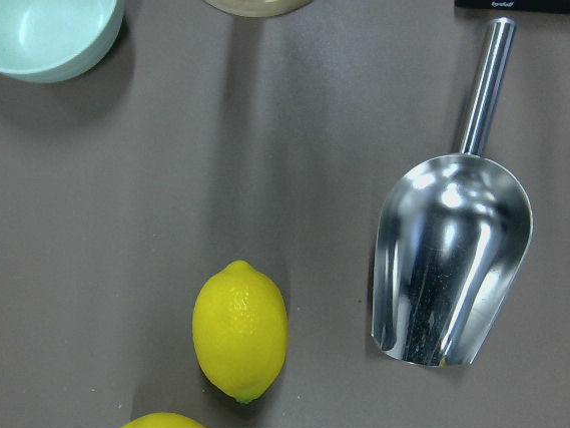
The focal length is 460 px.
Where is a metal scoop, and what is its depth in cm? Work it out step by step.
Pixel: (449, 265)
Edges: (410, 169), (532, 226)
Size in the image = √((532 − 410)² + (226 − 169)²) = 135 px
True size ≈ 8.7 cm
Depth = focal length × true size / size in the image = 460 × 8.7 / 135 = 29.6 cm
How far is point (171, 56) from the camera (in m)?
0.383
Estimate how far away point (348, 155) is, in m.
0.360
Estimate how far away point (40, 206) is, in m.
0.376
